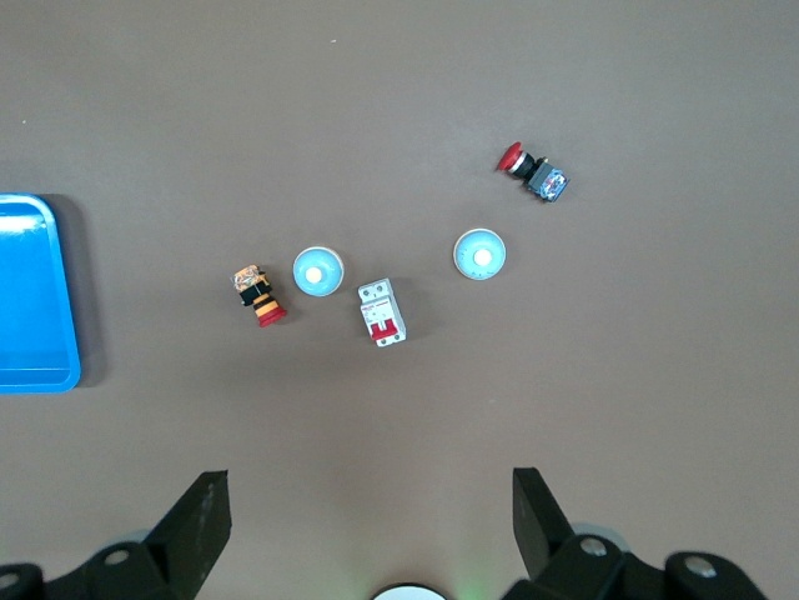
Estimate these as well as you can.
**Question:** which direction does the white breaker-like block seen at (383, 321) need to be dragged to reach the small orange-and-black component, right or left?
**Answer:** Left.

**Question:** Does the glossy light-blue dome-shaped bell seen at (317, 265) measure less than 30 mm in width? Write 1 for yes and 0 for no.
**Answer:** 0

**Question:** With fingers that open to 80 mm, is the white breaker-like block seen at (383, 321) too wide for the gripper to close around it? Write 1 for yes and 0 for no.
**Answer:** 0

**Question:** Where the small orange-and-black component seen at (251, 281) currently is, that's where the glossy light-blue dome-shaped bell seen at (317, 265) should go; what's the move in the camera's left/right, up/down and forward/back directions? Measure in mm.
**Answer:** Left by 86 mm; down by 19 mm; forward by 18 mm.

